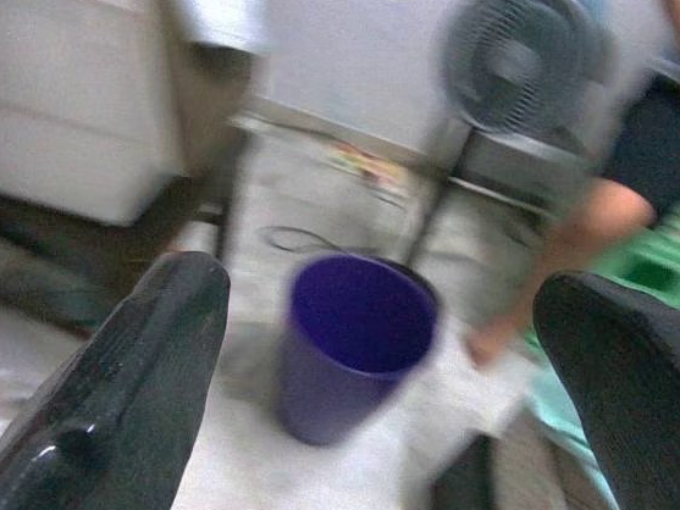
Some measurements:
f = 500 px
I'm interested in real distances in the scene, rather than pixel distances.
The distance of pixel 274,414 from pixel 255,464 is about 11.1cm.
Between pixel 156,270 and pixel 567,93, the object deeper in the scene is pixel 567,93.
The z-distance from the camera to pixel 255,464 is 91.6cm.
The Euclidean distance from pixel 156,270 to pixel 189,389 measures 2.2cm.
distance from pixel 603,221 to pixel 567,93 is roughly 27.3cm
